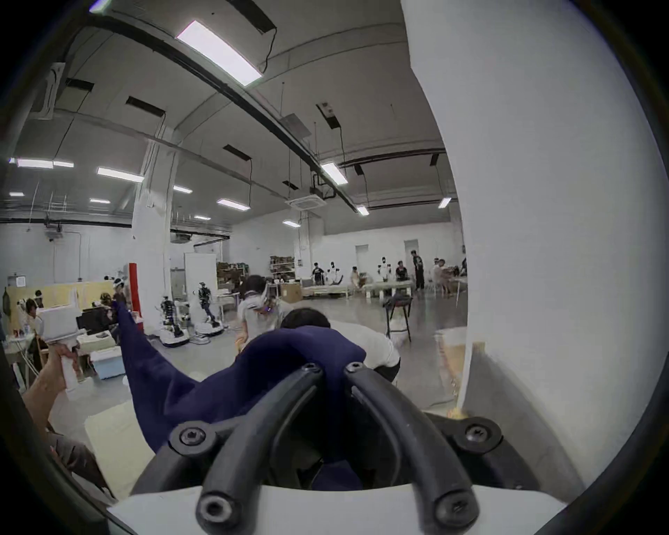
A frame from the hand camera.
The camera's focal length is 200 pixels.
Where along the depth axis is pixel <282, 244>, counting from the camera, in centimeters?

967.2 centimeters

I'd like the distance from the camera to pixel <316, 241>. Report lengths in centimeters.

930.1 centimeters

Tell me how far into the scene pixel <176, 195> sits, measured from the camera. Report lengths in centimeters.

657.8 centimeters

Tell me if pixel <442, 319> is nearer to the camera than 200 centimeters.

No

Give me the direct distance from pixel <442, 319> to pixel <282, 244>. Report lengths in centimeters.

803.9 centimeters

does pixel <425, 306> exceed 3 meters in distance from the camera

Yes

